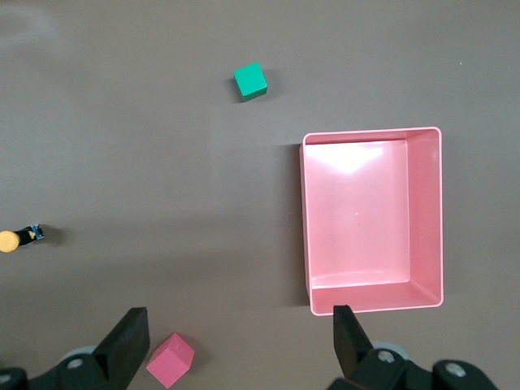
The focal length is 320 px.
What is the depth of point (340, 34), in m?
0.61
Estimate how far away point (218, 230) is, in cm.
63.7
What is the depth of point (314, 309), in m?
0.56
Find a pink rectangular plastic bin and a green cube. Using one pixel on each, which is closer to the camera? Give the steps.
Pink rectangular plastic bin: pixel (372, 183), depth ≈ 63.8 cm
Green cube: pixel (249, 79), depth ≈ 57.2 cm
Comparison: 57.2 < 63.8
Closer: green cube
